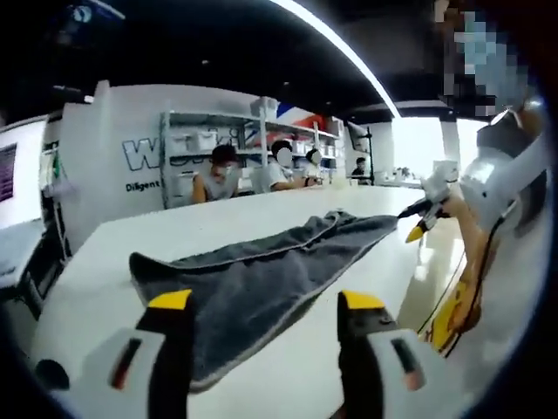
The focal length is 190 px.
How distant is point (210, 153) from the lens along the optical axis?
7.994ft

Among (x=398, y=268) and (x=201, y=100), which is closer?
(x=398, y=268)

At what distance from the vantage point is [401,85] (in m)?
3.06

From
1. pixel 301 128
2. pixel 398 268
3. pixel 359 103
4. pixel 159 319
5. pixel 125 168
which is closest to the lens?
pixel 159 319

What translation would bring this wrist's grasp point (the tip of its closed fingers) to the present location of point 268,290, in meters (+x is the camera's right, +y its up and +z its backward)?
(-0.006, -0.070, -0.134)

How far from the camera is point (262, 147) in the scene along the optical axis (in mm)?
3003

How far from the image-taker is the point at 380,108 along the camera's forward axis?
4840mm

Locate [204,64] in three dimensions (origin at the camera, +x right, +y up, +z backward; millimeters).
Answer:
(-1294, 2703, -2434)

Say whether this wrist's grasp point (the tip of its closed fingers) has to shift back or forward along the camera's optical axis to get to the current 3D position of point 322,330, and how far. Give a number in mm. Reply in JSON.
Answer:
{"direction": "forward", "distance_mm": 57}

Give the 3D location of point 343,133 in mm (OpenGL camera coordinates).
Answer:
(2352, 2578, -5581)

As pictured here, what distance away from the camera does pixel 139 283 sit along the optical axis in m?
0.25

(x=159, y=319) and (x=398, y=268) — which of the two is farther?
(x=398, y=268)

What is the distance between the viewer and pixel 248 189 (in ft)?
9.26

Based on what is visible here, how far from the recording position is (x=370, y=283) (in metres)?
0.26

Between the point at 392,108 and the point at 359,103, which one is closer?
the point at 392,108

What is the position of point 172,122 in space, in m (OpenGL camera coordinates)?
(-1.698, 1.450, -2.475)

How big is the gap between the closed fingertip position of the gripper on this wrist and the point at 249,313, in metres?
0.12

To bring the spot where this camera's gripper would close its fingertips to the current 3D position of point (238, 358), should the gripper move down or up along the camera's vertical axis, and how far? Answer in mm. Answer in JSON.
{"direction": "down", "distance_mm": 100}

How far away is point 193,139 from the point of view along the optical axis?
7.933 ft

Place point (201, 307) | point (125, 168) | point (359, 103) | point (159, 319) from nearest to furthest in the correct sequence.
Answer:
point (159, 319)
point (201, 307)
point (125, 168)
point (359, 103)

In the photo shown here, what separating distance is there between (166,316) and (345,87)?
18.377 ft

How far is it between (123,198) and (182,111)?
5.651ft

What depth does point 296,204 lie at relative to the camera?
3.270ft

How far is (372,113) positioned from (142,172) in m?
6.90

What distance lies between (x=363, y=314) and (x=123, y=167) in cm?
344.3

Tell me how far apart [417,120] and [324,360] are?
673.1cm

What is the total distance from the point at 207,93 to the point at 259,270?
13.079ft
